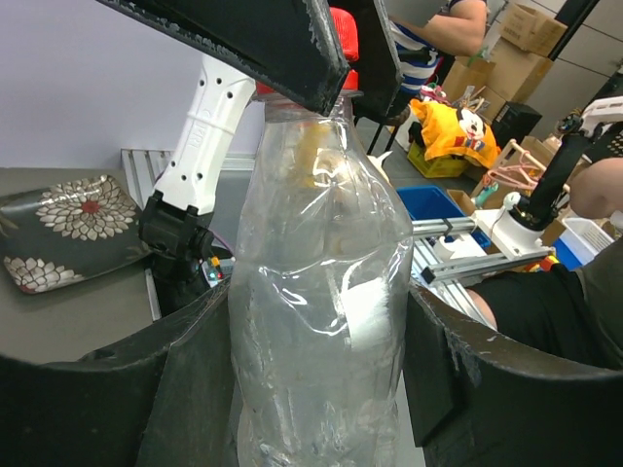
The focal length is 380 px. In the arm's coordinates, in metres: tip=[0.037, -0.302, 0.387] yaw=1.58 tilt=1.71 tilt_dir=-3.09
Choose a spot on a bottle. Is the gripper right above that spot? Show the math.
Bottle: at (321, 292)
Where the gripper would land: (318, 283)
Error right in the image ≈ -0.009 m
Error up in the image ≈ -0.034 m
Image right, in the arm's axes = (cos(yaw), sin(yaw)) = (cos(1.58), sin(1.58)) = (-0.009, 1.000)
Image up, in the arm's axes = (-sin(yaw), cos(yaw)) = (-1.000, -0.009)
Move = error right · image right + error up · image up = -0.009 · (-0.009, 1.000) + (-0.034) · (-1.000, -0.009) = (0.034, -0.009) m
New position = tip + move = (0.037, -0.302) + (0.034, -0.009) = (0.071, -0.311) m
Distance to move = √(0.034² + (-0.009)²) = 0.035 m
Lined up (within 0.02 m)? 0.035 ≥ 0.02, so no
